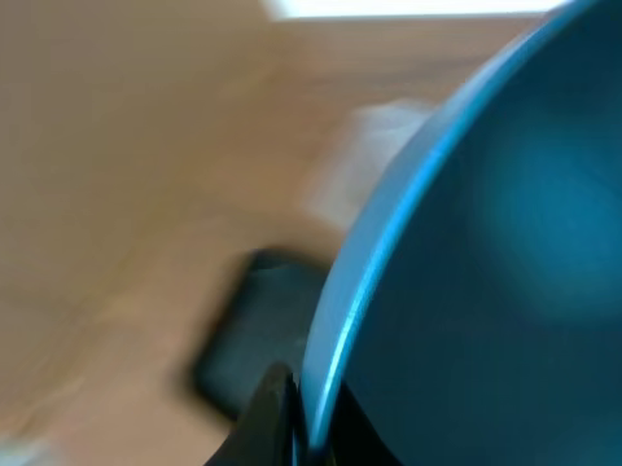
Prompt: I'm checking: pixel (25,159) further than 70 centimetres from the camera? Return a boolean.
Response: false

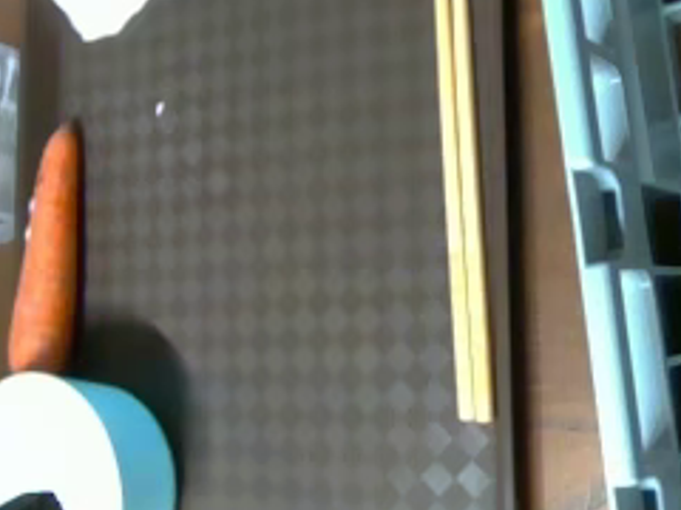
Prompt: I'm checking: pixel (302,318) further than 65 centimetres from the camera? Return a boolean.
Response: false

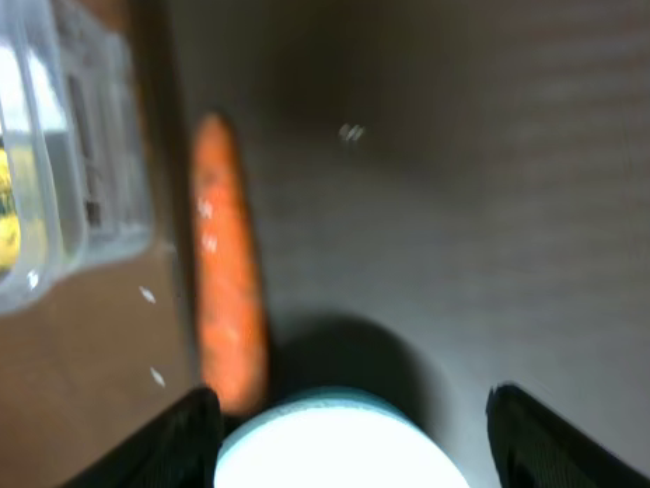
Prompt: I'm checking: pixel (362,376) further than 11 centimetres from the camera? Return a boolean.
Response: true

